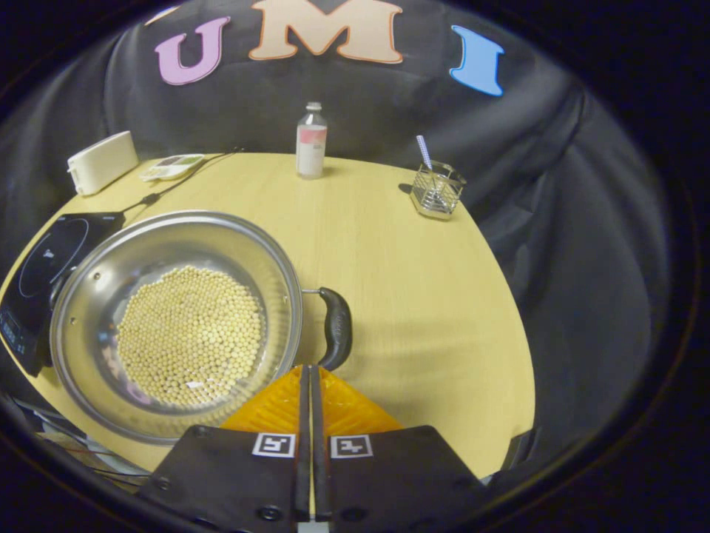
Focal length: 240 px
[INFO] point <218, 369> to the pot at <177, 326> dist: 7.5cm
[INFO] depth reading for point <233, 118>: 49.1cm
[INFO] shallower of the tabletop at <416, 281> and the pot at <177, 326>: the pot
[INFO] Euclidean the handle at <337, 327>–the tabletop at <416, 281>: 19.0cm
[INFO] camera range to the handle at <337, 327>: 16.2cm
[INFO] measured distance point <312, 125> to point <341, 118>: 17.9cm
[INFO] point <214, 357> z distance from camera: 18.5cm
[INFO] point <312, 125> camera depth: 39.1cm
